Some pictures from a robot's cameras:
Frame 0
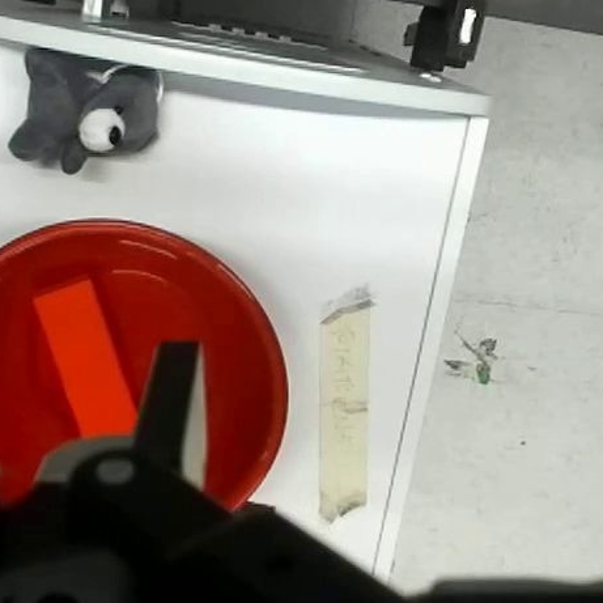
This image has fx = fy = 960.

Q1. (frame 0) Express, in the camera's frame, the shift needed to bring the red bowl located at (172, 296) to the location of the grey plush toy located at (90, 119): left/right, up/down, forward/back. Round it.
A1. 3 centimeters left, 8 centimeters up, 5 centimeters back

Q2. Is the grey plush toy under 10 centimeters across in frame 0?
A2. yes

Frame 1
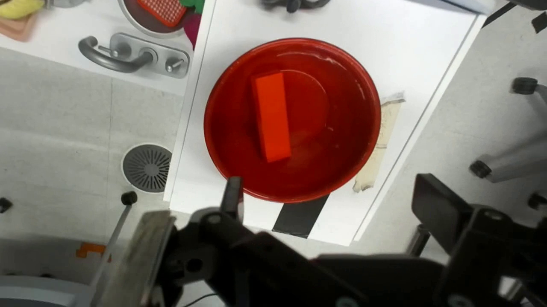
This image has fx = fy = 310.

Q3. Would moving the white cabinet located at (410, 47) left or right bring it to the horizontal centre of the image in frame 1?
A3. left

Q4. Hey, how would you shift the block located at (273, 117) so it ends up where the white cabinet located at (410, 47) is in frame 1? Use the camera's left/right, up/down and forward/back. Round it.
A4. 13 centimeters right, 7 centimeters up, 0 centimeters forward

